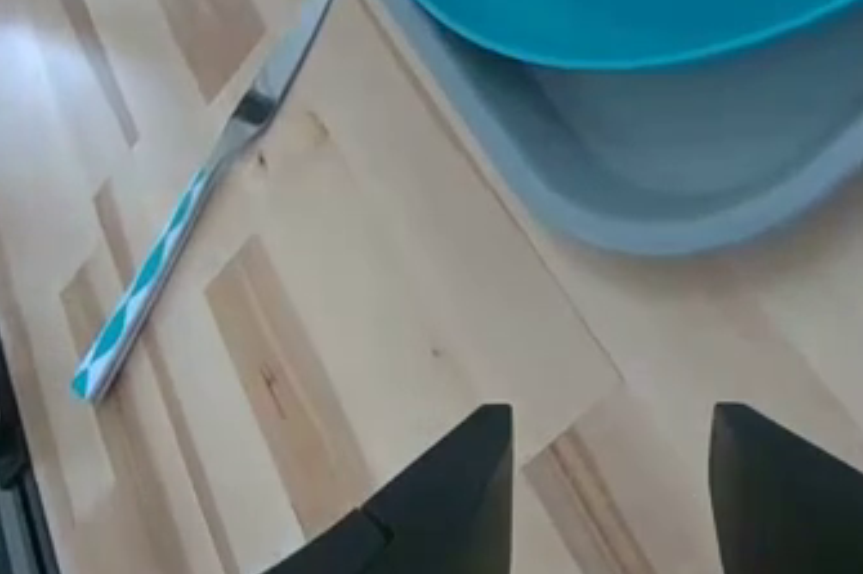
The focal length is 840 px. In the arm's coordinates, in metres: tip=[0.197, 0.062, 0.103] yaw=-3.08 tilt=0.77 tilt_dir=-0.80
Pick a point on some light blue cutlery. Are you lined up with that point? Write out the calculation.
Light blue cutlery: pixel (256, 109)
Spot straight below the gripper: (830, 443)
Error right in the image ≈ -0.230 m
Error up in the image ≈ 0.143 m
Image right, in the arm's axes = (cos(yaw), sin(yaw)) = (cos(-3.08), sin(-3.08)) = (-0.998, -0.062)
Image up, in the arm's axes = (-sin(yaw), cos(yaw)) = (0.062, -0.998)
Move = error right × image right + error up × image up = -0.230 × (-0.998, -0.062) + 0.143 × (0.062, -0.998) = (0.238, -0.128) m
Target = tip + move = (0.197, 0.062) + (0.238, -0.128) = (0.435, -0.066) m
Distance to move = √(0.238² + (-0.128)²) = 0.270 m
Lined up (within 0.02 m)? 0.270 ≥ 0.02, so no
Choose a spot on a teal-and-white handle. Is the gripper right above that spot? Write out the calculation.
Teal-and-white handle: pixel (119, 335)
Spot straight below the gripper: (830, 443)
Error right in the image ≈ -0.303 m
Error up in the image ≈ 0.049 m
Image right, in the arm's axes = (cos(yaw), sin(yaw)) = (cos(-3.08), sin(-3.08)) = (-0.998, -0.062)
Image up, in the arm's axes = (-sin(yaw), cos(yaw)) = (0.062, -0.998)
Move = error right × image right + error up × image up = -0.303 × (-0.998, -0.062) + 0.049 × (0.062, -0.998) = (0.305, -0.030) m
Target = tip + move = (0.197, 0.062) + (0.305, -0.030) = (0.502, 0.032) m
Distance to move = √(0.305² + (-0.030)²) = 0.306 m
Lined up (within 0.02 m)? 0.306 ≥ 0.02, so no
